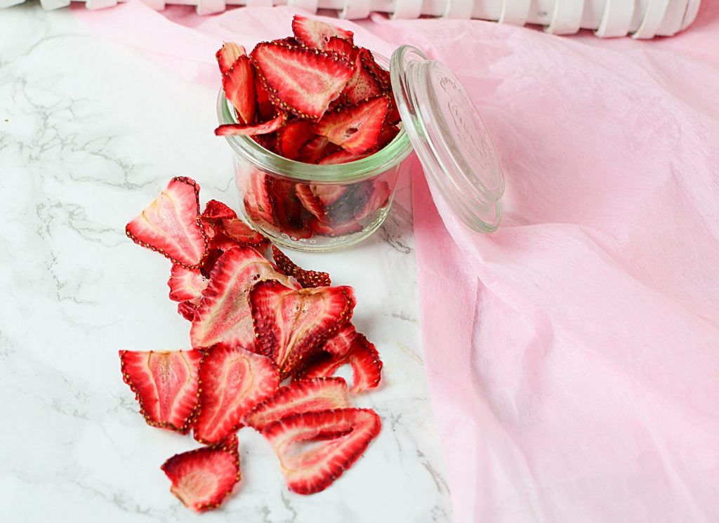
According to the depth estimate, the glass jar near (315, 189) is fifty-eight centimetres from the camera.
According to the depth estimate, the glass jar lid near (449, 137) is fifty-six centimetres from the camera.
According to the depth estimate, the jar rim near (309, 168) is fifty-six centimetres from the camera.
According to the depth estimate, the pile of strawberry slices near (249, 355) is fifty-five centimetres from the camera.
